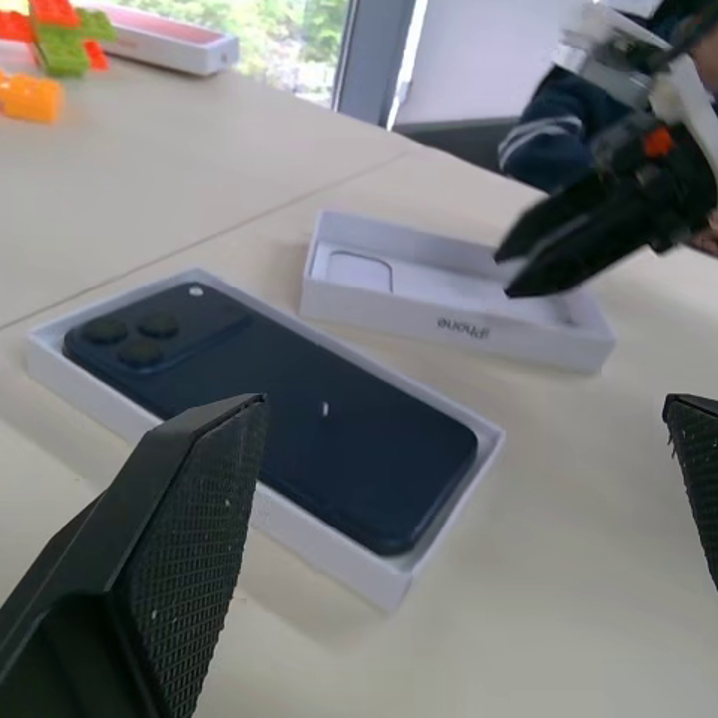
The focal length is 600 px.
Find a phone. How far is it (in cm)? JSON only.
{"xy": [359, 452], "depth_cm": 22.5}
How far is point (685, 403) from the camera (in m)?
0.099
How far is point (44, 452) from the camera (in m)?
0.209
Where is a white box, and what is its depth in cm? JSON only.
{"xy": [376, 275], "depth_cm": 37.3}
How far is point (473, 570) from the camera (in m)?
0.216
